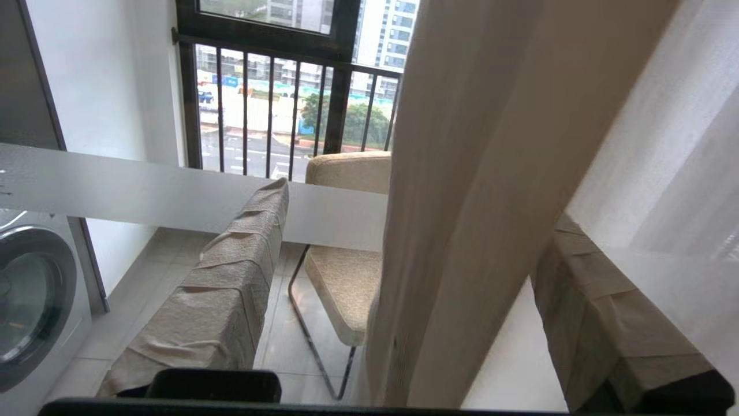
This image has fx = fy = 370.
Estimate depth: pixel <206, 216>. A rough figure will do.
36 cm
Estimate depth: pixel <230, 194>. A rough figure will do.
35 cm
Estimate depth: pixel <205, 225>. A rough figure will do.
36 cm
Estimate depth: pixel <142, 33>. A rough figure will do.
150 cm
